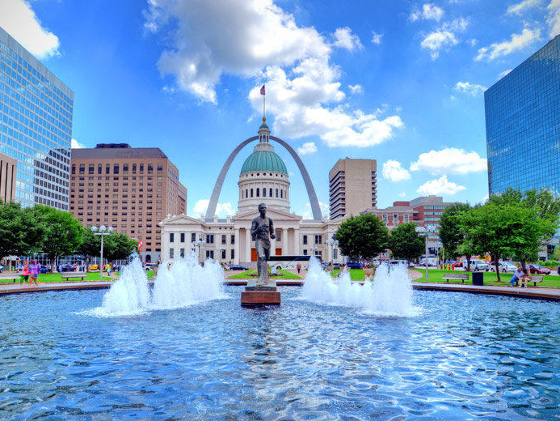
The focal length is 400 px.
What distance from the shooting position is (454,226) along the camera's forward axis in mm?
70348

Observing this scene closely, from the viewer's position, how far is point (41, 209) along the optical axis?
61.0 m

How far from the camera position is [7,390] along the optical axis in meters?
6.74

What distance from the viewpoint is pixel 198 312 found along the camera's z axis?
1660cm

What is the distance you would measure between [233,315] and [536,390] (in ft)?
34.8

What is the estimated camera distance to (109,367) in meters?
8.29

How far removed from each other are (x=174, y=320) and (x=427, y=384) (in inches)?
378

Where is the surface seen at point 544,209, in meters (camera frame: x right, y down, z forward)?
(36.77, -0.15, 58.64)

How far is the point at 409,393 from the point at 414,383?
2.15ft

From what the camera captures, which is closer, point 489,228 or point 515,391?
point 515,391

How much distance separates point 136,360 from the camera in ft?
28.9

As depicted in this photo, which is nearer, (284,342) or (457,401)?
(457,401)

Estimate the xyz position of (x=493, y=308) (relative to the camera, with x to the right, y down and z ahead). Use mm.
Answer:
(10012, 4597, 19640)

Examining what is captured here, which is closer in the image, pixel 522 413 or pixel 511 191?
pixel 522 413

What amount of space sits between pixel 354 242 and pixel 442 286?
46.6 m

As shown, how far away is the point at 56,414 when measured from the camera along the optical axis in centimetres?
574

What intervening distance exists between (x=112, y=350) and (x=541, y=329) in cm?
1342

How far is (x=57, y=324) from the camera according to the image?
13420 mm

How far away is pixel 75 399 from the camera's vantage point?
6.37m

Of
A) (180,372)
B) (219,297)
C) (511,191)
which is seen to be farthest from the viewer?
(511,191)

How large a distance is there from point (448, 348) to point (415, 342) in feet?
3.02

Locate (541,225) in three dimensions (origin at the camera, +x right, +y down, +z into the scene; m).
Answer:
(24.22, 1.40, 38.97)

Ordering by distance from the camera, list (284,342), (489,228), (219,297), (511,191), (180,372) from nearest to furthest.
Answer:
1. (180,372)
2. (284,342)
3. (219,297)
4. (489,228)
5. (511,191)
